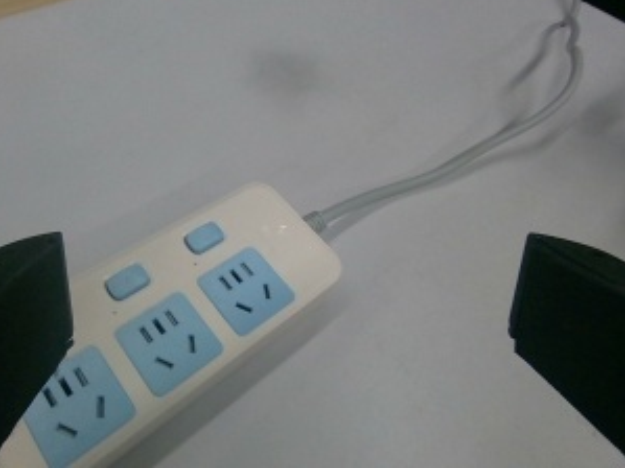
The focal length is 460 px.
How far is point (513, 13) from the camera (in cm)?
45.2
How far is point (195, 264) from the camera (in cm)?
21.4
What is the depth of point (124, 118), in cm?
29.7
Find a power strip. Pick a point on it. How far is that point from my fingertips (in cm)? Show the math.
Where the fingertips would meet: at (287, 247), depth ≈ 11.4 cm
Power strip: at (178, 306), depth ≈ 20.0 cm
Ahead = object depth − fingertip depth = 20.0 − 11.4 = 8.6 cm
Right of the fingertips ≈ -4.1 cm
Down from the fingertips ≈ 3.2 cm
Straight-line distance = √(ahead² + right² + down²) = √(8.6² + (-4.1)² + 3.2²) = 10.1 cm
